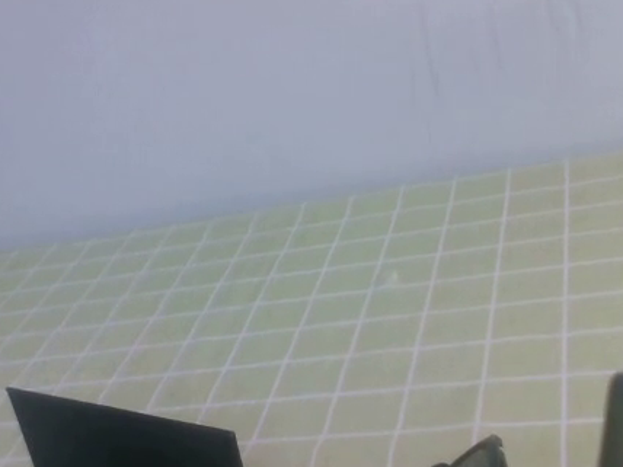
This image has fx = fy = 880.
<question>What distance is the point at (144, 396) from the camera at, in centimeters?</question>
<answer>roughly 63 cm</answer>
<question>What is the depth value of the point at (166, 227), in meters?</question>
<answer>roughly 0.88 m</answer>
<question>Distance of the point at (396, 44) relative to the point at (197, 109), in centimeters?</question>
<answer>roughly 19 cm</answer>
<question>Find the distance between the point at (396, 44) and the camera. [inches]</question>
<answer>roughly 28 in</answer>
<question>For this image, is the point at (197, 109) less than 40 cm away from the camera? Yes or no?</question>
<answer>no</answer>
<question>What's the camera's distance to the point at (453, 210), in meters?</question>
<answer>roughly 0.73 m</answer>
